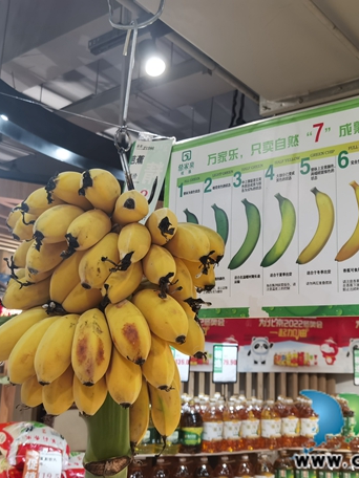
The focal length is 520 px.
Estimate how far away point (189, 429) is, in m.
3.141
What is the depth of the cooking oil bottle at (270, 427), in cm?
337.0
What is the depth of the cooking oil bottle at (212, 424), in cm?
323.0
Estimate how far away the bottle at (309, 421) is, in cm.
363.1
